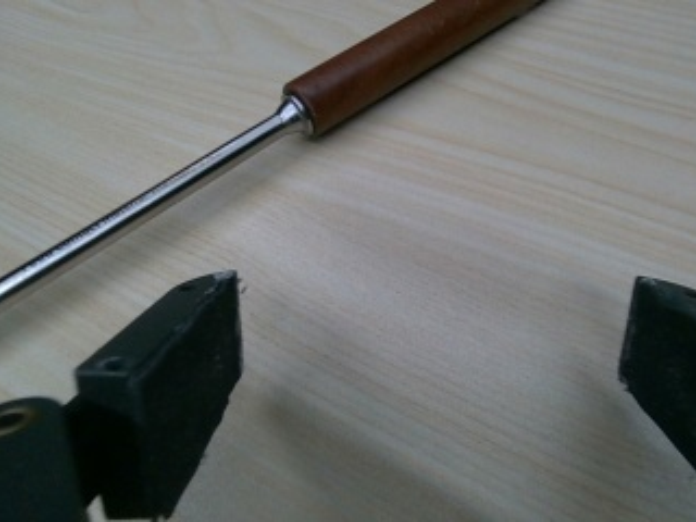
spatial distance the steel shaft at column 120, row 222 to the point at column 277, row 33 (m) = 0.098
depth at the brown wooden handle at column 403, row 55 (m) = 0.149
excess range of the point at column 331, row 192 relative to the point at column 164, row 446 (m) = 0.074
